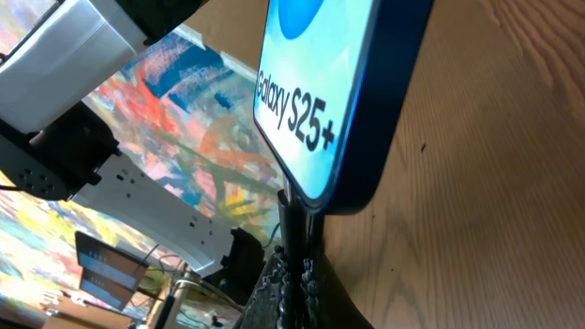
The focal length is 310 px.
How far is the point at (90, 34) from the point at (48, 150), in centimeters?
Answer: I'd say 14.6 cm.
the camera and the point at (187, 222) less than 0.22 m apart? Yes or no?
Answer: No
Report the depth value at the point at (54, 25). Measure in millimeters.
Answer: 206 mm from the camera.
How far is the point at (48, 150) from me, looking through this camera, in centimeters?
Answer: The camera is 28.7 cm from the point at (48, 150).
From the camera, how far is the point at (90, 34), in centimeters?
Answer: 20.6 cm from the camera.
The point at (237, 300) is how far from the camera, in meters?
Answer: It's about 0.430 m away.
